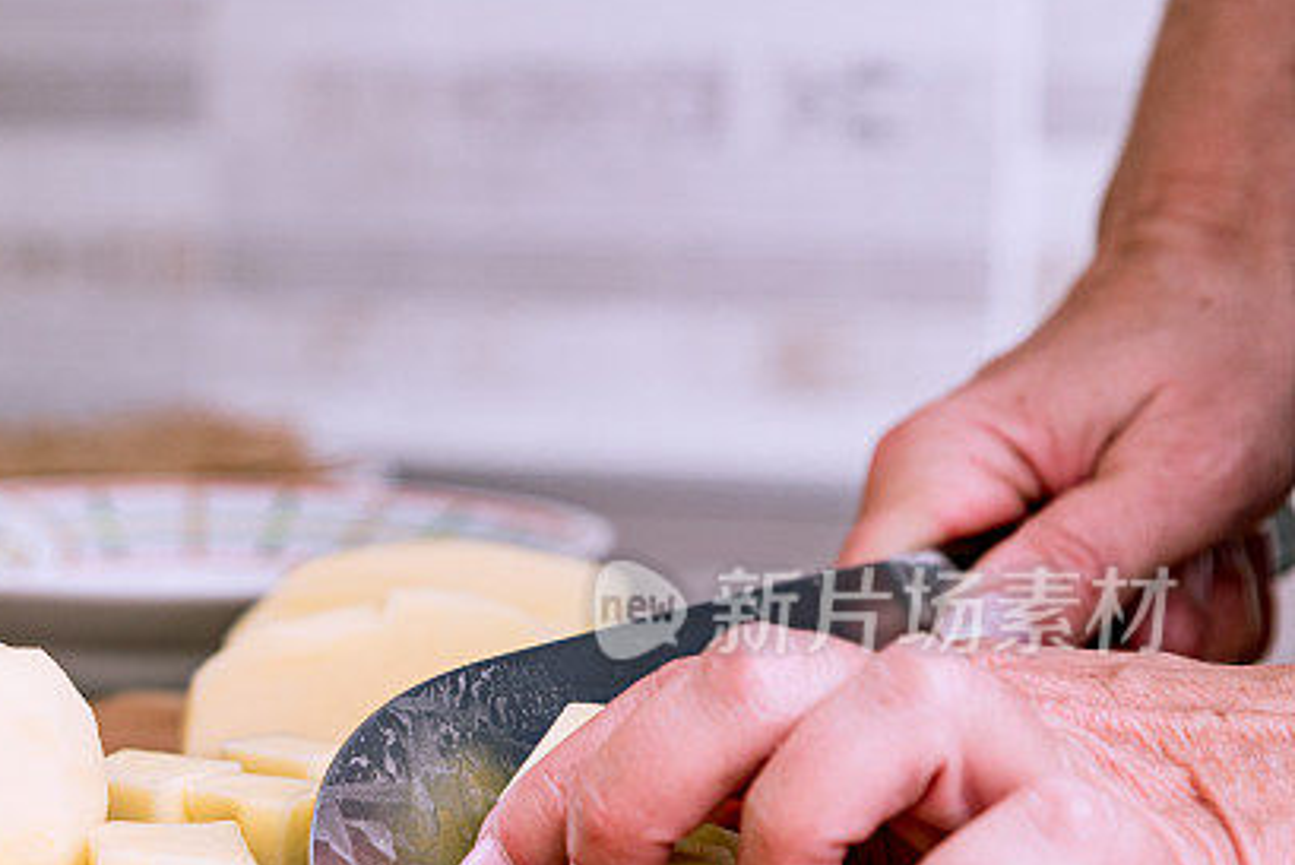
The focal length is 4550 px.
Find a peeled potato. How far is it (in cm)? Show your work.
Location: (432, 571)
Opposite edges: (242, 616), (593, 578)
Size in pixels = sqrt((593 - 242)**2 + (616 - 578)**2) = 353 px
Physical size ~ 8.1 cm
Distance = focal length * physical size / size in pixels = 4550 * 8.1 / 353 = 104.4 cm
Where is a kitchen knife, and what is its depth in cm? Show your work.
Location: (520, 692)
Opposite edges: (311, 831), (976, 546)
Size in pixels = sqrt((976 - 311)**2 + (831 - 546)**2) = 723 px
Physical size ~ 13.7 cm
Distance = focal length * physical size / size in pixels = 4550 * 13.7 / 723 = 86.2 cm
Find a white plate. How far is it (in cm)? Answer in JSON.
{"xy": [178, 556], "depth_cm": 125.4}
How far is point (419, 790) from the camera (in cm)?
85.4
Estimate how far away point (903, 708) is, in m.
0.782
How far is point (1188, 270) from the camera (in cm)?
108.1
